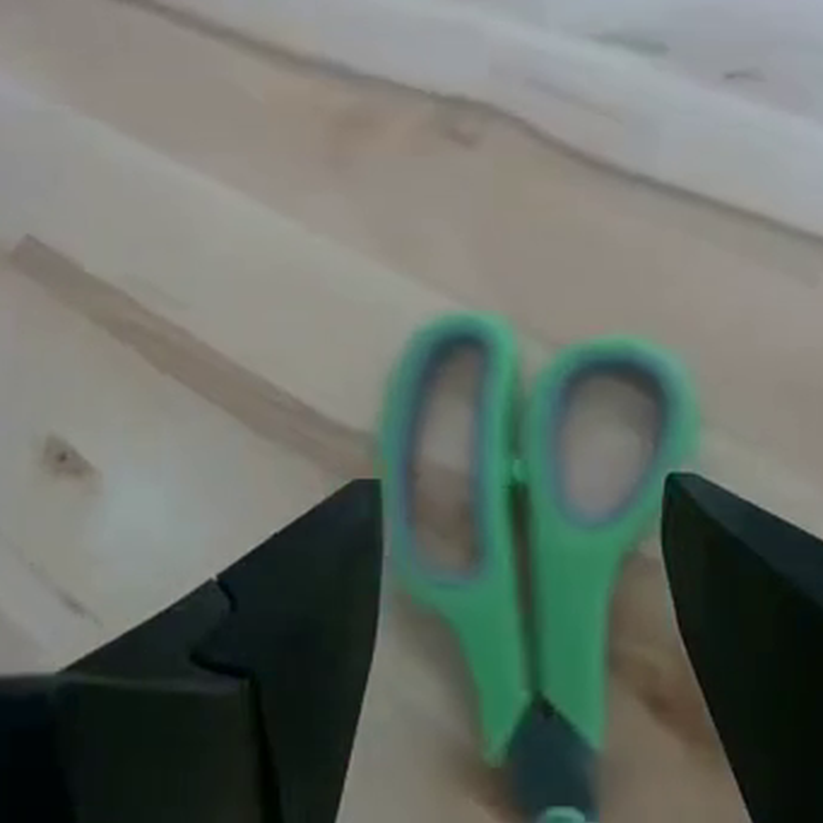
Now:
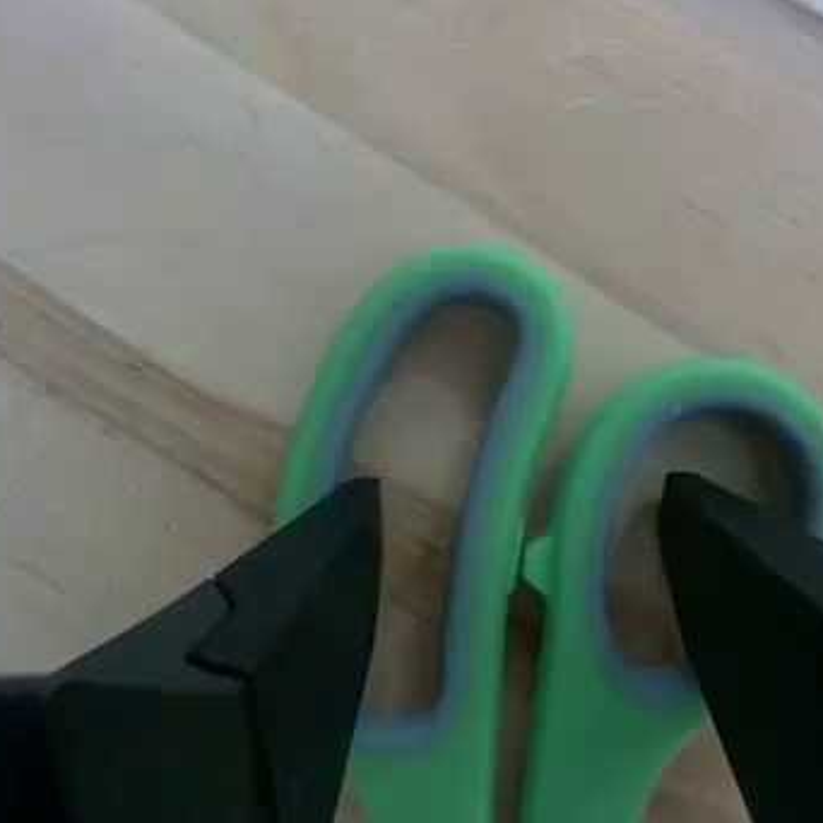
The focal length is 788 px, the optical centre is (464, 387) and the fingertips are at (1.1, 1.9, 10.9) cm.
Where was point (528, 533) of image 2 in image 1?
[511, 456]
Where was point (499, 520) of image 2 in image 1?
[494, 460]
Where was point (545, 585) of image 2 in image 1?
[524, 480]
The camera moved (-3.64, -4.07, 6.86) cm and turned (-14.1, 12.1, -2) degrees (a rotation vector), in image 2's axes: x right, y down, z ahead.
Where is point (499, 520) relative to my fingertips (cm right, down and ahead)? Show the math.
Same point in image 1: (494, 460)
Lens distortion: small
Corrected for the turn = (494, 460) rotated by (14.1, -12.1, 2) degrees = (326, 262)
Parallax in y = 262 − 520 = -258 px
Pixels from centre = 262 − 387 = -125 px
Depth = (focal length × move down − pixels from centre × move ahead) ÷ parallax = (788 × (-4.07) − (-125) × 6.86) ÷ (-258) = (-3207.16 − (-857.5)) ÷ (-258) = -2349.66 ÷ (-258) = 9.1 cm
Right of the camera = (x − centre x) × depth ÷ focal length = (499 − 464) × 9.1 ÷ 788 = 0.4 cm
Down from the camera = (y − centre y) × depth ÷ focal length = (520 − 387) × 9.1 ÷ 788 = 1.5 cm
Offset = (right, down, depth) − fingertips = (0.4, 1.5, 9.1) − (1.1, 1.9, 10.9) = (-0.7, -0.4, -1.8) cm
Between the fingers? yes
